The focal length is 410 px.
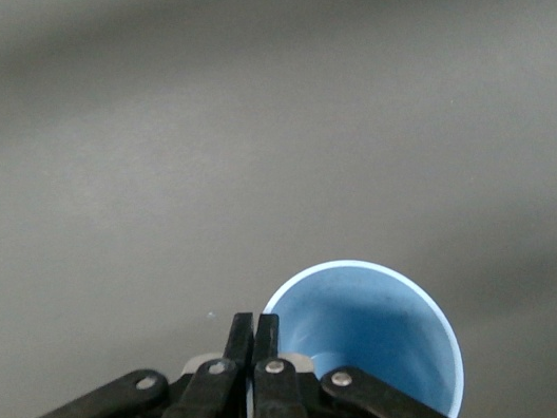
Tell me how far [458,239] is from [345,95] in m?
0.20

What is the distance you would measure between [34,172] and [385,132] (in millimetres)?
420

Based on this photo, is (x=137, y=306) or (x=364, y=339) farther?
(x=137, y=306)

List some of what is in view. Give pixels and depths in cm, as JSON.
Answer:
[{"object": "pale blue cup", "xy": [364, 335], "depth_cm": 20.2}]

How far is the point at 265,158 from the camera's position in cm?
46.8

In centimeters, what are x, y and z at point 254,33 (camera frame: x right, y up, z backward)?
(-2.7, 19.9, -45.8)

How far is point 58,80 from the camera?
483mm

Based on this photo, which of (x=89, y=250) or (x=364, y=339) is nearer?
(x=364, y=339)

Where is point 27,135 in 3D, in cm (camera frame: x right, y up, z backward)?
(-30.2, 8.9, -49.1)

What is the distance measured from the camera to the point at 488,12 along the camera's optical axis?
0.43m

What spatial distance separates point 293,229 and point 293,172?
0.07 meters

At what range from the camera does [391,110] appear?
0.45m

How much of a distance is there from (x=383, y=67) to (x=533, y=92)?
0.17 meters

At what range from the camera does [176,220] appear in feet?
1.58

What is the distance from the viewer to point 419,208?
1.503ft

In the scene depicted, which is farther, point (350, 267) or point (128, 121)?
point (128, 121)

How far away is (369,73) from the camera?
45.1cm

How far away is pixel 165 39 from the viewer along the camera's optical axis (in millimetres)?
468
